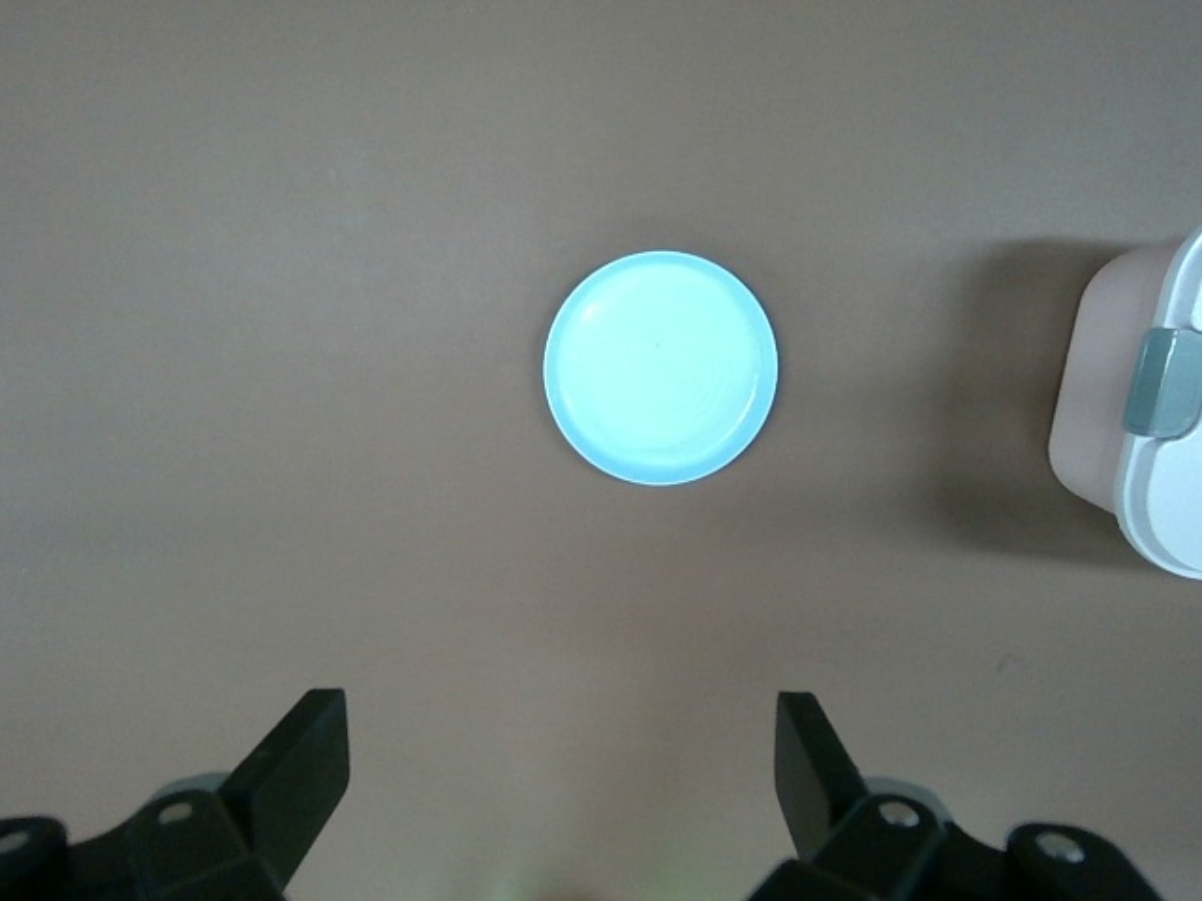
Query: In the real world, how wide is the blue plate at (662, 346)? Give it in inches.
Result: My estimate is 7.3 in.
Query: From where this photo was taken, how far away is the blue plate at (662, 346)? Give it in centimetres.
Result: Roughly 58.9 cm from the viewpoint.
